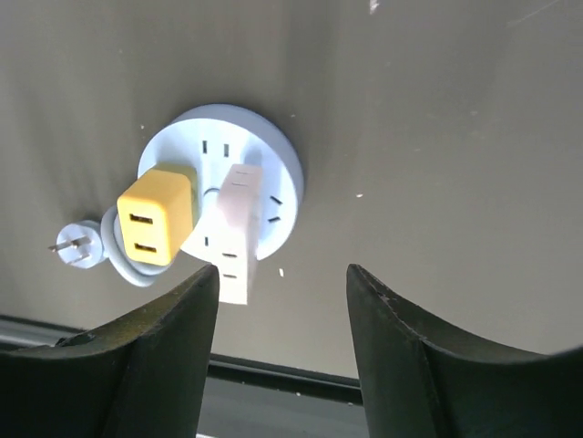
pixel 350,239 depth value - 252 mm
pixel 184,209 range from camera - 193 mm
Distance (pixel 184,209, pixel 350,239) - 117 mm
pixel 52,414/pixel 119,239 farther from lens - Pixel 119,239
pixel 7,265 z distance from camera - 333 mm
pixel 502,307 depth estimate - 262 mm
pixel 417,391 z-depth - 68 mm
